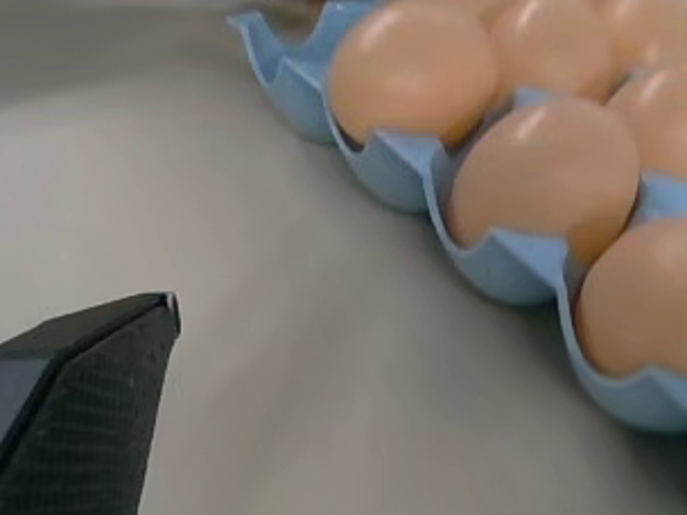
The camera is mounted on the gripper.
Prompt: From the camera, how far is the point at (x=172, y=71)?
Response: The depth is 0.324 metres.

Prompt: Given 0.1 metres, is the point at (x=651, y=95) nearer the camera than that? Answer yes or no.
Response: No.

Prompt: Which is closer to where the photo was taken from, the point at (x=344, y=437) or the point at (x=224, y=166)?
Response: The point at (x=344, y=437) is in front.

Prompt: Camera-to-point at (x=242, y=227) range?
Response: 0.257 metres from the camera.

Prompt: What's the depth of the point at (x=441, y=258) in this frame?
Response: Around 0.253 metres.

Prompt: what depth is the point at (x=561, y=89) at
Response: Maybe 0.254 metres.

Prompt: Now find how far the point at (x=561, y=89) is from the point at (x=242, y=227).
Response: 0.100 metres or so.

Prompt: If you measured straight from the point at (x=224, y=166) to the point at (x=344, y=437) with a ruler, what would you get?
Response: It comes to 0.112 metres.

